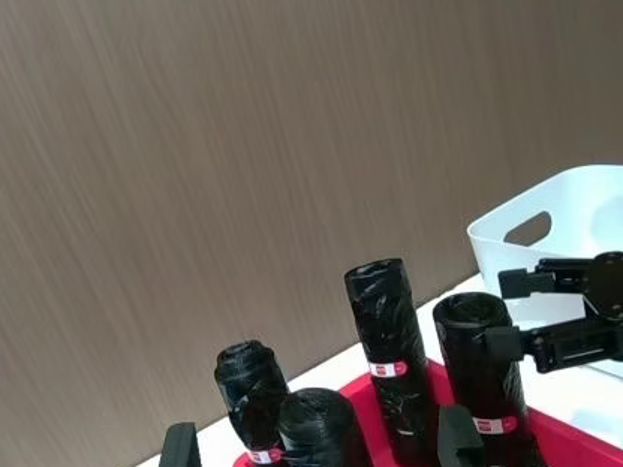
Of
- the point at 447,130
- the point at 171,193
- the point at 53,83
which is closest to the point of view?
the point at 53,83

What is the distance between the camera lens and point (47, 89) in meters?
0.480

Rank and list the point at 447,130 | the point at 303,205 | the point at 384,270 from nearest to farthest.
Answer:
the point at 384,270, the point at 303,205, the point at 447,130

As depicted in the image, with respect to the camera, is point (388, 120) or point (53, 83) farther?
point (388, 120)

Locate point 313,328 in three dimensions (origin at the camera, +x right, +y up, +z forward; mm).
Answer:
(2, -103, 642)

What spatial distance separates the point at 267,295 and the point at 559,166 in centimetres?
43.1

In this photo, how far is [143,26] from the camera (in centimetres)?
50.7

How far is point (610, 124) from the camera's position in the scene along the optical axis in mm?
804

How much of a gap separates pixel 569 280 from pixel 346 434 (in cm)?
17.9

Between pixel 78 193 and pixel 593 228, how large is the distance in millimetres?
538

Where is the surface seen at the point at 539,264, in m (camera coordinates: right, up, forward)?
(0.149, -0.020, 0.388)

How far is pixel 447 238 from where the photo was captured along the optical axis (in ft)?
2.326

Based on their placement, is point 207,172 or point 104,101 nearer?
point 104,101

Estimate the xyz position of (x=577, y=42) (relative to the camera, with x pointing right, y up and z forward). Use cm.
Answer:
(33.3, 24.0, 74.8)

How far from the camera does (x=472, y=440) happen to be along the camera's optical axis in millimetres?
171

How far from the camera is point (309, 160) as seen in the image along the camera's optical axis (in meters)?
0.605

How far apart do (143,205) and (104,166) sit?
0.160 ft

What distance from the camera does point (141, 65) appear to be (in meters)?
0.512

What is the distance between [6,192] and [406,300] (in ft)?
1.099

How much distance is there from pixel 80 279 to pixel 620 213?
1.814ft

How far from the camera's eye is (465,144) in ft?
2.284

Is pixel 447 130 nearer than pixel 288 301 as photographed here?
No

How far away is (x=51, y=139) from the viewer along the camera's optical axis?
0.488 m
